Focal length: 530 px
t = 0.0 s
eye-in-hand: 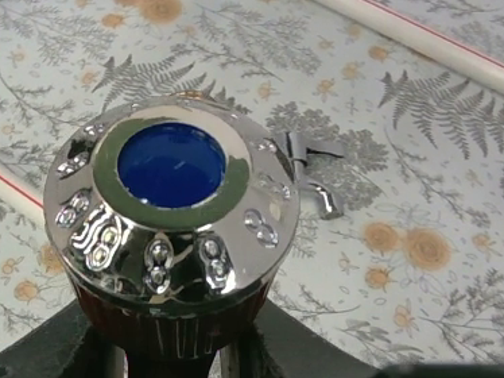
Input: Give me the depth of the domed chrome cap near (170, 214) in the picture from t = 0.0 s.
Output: Roughly 2.9 inches.
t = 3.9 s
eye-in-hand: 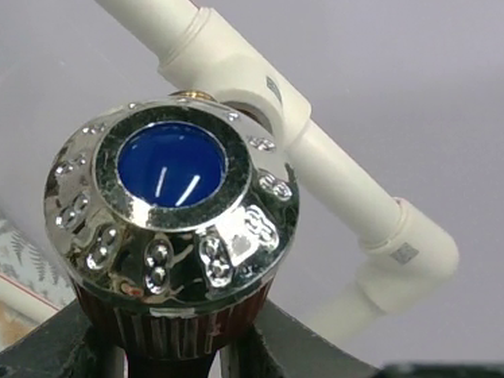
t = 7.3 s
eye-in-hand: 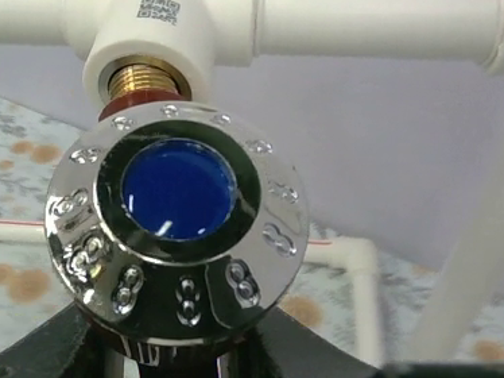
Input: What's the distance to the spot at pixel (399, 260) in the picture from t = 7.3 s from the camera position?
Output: Depth: 23.2 inches.
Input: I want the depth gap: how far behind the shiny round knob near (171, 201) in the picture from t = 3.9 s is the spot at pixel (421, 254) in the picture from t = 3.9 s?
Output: Just about 7.6 inches.
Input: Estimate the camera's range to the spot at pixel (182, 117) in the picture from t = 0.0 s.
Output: Looks like 3.4 inches.
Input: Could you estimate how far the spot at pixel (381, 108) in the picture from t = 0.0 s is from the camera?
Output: Around 21.6 inches.
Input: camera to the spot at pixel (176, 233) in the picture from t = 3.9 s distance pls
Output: 2.9 inches, roughly.
